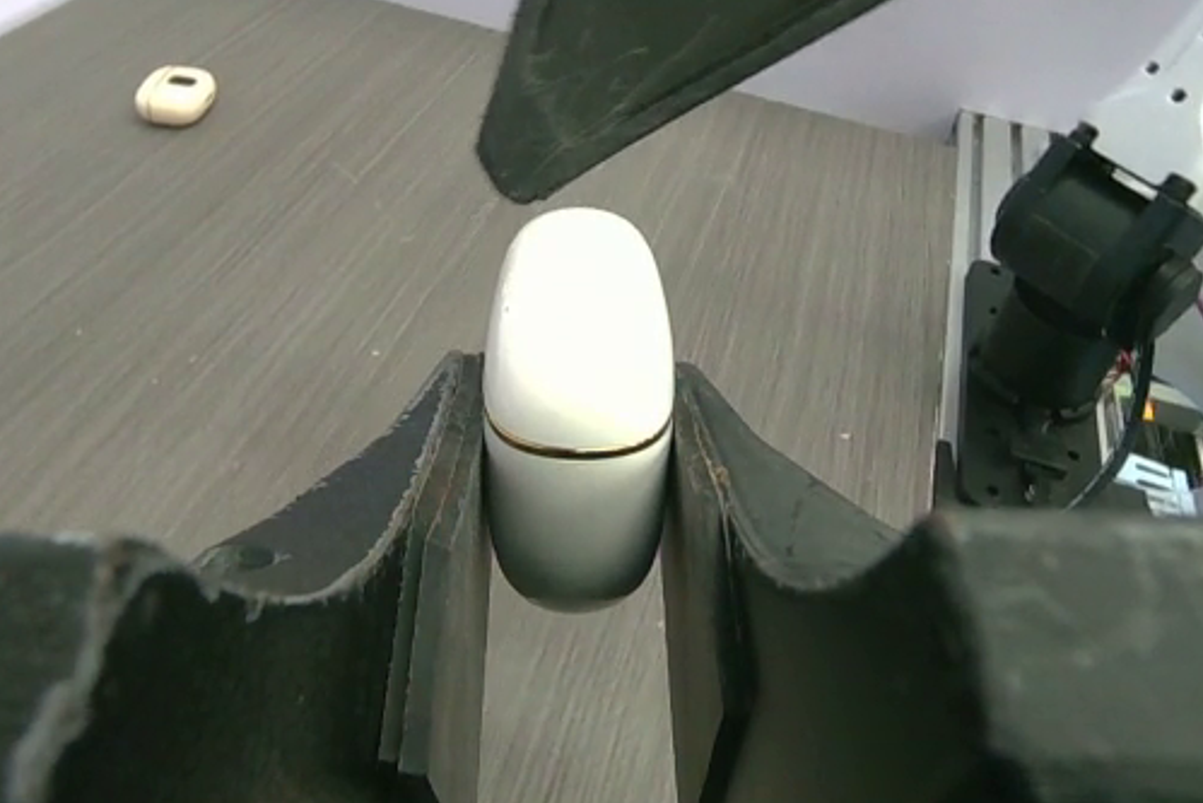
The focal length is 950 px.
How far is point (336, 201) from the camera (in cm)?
59.1
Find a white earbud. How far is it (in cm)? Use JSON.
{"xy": [577, 355], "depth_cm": 11.0}
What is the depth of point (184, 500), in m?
0.41
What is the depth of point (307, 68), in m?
0.71
